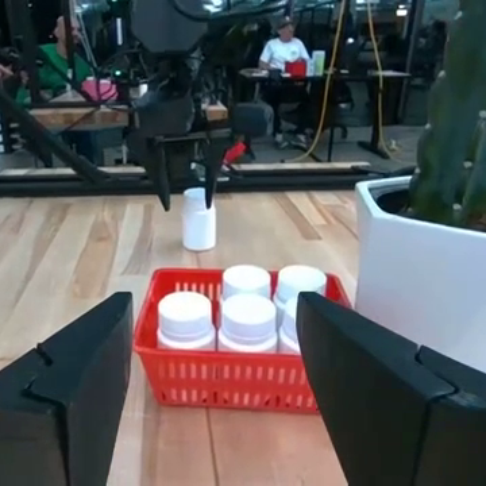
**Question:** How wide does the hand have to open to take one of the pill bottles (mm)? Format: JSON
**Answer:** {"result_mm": 35}

